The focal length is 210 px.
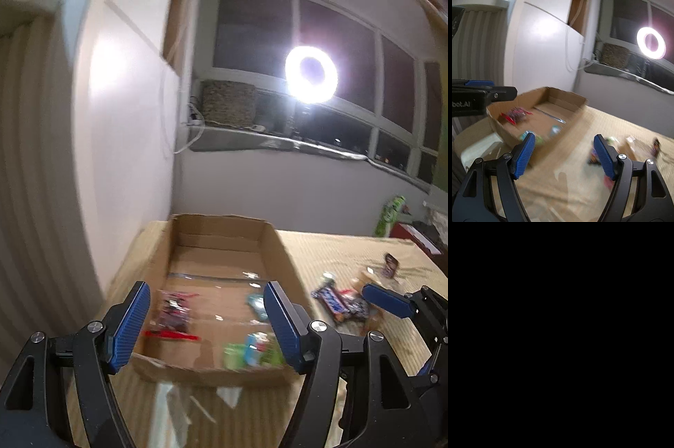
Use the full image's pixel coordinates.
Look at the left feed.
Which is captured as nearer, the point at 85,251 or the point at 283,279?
the point at 85,251

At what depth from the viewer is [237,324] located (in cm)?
22.9

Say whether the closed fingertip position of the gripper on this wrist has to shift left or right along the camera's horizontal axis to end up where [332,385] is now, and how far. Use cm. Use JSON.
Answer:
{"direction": "right", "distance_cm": 4.5}

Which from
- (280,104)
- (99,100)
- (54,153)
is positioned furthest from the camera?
(280,104)

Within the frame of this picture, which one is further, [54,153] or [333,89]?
[333,89]

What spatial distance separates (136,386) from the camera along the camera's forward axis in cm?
14.2

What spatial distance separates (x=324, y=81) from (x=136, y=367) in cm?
109.8

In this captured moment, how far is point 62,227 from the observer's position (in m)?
0.173

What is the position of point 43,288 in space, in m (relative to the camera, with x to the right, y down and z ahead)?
(-0.257, 0.093, 0.212)

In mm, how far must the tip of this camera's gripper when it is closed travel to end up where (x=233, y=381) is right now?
99

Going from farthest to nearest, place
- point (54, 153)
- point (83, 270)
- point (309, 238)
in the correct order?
1. point (309, 238)
2. point (83, 270)
3. point (54, 153)

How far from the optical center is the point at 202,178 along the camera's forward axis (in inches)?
32.00

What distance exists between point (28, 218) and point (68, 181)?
86 millimetres

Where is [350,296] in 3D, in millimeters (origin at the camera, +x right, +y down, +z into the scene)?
(195, 107, 268)

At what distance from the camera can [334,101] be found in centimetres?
132.1

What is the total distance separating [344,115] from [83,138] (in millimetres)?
1860

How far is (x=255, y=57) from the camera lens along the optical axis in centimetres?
116.8

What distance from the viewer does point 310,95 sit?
0.750 meters

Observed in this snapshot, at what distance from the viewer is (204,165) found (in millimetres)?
791

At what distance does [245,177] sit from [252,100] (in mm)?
804

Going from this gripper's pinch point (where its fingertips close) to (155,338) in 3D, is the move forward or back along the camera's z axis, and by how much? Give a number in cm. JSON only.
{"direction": "forward", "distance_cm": 6.2}

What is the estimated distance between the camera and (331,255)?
39.4cm

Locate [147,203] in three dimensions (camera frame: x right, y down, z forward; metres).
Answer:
(-0.172, -0.047, 0.456)

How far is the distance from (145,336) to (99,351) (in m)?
0.142

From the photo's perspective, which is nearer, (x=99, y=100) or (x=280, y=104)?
(x=99, y=100)

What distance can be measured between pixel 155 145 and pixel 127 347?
19.11 inches

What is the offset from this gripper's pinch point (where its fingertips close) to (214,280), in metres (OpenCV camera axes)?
(-0.001, 0.042, 0.164)
